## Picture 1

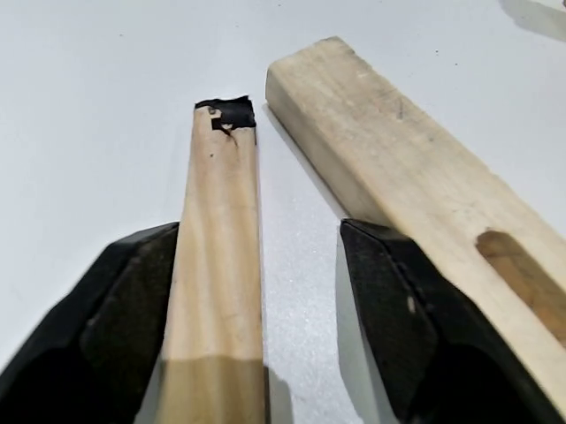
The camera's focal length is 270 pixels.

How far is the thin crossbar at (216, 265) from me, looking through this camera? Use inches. Approximately 3.2 inches.
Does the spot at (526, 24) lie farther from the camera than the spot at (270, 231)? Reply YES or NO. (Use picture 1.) YES
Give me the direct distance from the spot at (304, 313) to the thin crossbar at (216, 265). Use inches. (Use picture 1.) ~1.4 inches
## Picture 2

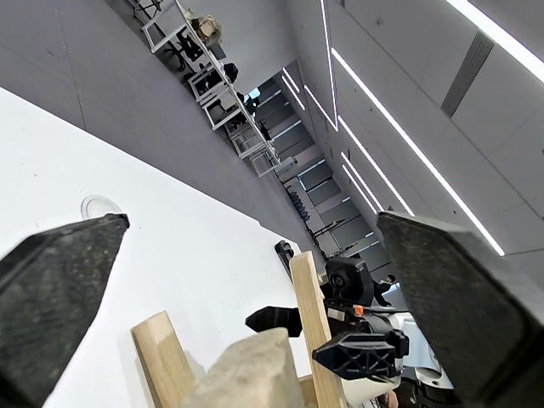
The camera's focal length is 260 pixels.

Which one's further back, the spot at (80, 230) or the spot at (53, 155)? The spot at (53, 155), by depth.
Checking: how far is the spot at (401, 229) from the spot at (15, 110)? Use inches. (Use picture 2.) Best guess: 14.5 inches.
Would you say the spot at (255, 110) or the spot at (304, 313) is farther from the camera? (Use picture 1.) The spot at (255, 110) is further.
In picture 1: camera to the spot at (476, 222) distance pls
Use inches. That's 3.4 inches.
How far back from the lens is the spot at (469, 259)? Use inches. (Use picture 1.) It's 3.2 inches away.
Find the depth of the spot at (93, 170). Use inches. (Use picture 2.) I'd say 12.5 inches.
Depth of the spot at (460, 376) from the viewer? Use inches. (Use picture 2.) The depth is 2.3 inches.
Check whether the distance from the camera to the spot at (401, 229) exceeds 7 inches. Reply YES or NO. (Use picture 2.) NO
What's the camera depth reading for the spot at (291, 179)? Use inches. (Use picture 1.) 4.6 inches.
